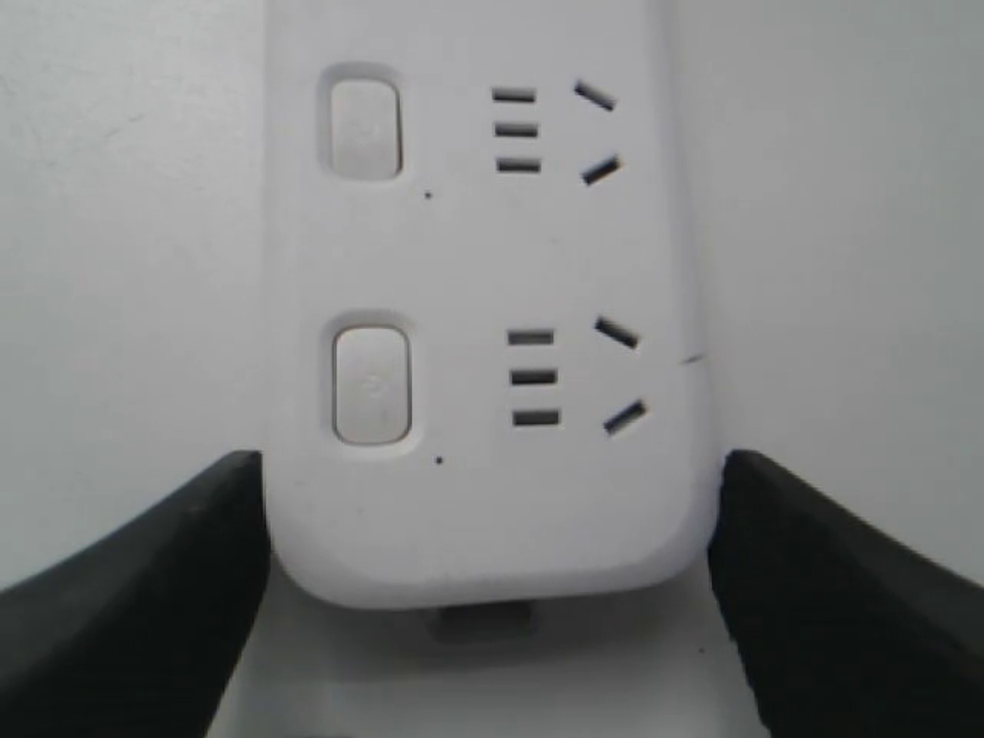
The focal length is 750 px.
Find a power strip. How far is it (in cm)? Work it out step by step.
Pixel: (489, 414)
Edges: (269, 304), (694, 304)
Apparent size = 694 - 269 = 425 px
Physical size ≈ 6.8 cm
Distance from the camera = focal length * physical size / apparent size = 750 * 6.8 / 425 = 12.0 cm
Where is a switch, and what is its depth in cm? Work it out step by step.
Pixel: (371, 354)
Edges: (372, 328), (372, 443)
Apparent size = 443 - 328 = 115 px
Physical size ≈ 1.7 cm
Distance from the camera = focal length * physical size / apparent size = 750 * 1.7 / 115 = 11.1 cm
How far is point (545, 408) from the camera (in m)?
0.12
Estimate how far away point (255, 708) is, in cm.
9.2
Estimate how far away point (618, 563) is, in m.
0.11
